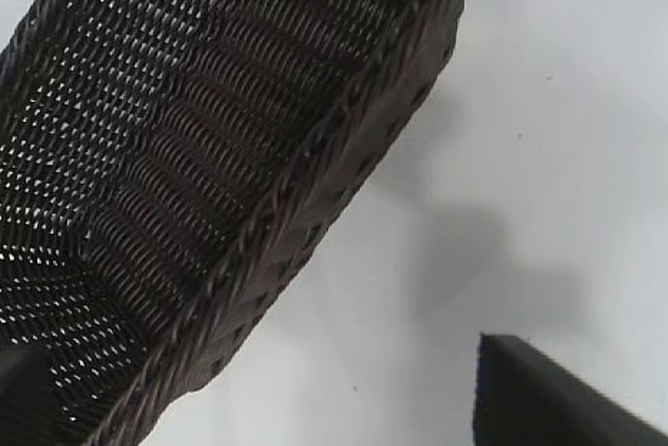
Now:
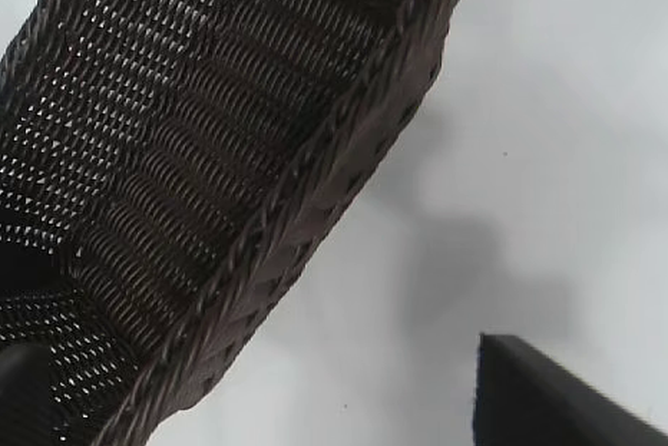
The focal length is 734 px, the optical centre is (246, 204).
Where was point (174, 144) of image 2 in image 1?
[183, 126]
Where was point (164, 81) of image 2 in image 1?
[173, 62]
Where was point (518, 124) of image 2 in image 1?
[530, 110]
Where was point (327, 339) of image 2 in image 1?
[335, 324]
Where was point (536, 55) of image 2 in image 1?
[551, 39]
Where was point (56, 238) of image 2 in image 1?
[65, 220]
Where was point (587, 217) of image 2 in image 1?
[598, 206]
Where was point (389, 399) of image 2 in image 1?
[395, 384]
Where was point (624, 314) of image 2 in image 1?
[633, 305]
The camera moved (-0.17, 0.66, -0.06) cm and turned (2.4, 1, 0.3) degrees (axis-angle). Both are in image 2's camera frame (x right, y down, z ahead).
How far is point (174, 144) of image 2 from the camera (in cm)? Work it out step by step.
In image 1: (183, 126)
Lens distortion: small
Corrected for the turn = (183, 126) rotated by (-2.4, -1, -0.3) degrees = (170, 157)
Parallax in y = 157 − 144 = 13 px
Pixels from centre = 157 − 204 = -47 px
Depth = (focal length × move down − pixels from centre × move ahead) ÷ parallax = (734 × 0.66 − (-47) × (-0.06)) ÷ 13 = (484.44 − 2.82) ÷ 13 = 481.62 ÷ 13 = 37.0 cm
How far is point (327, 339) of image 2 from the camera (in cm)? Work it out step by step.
In image 1: (335, 324)
Lens distortion: small
Corrected for the turn = (335, 324) rotated by (-2.4, -1, -0.3) degrees = (323, 355)
Parallax in y = 355 − 339 = 16 px
Pixels from centre = 355 − 204 = 151 px
Depth = (focal length × move down − pixels from centre × move ahead) ÷ parallax = (734 × 0.66 − 151 × (-0.06)) ÷ 16 = (484.44 − (-9.06)) ÷ 16 = 493.5 ÷ 16 = 30.8 cm
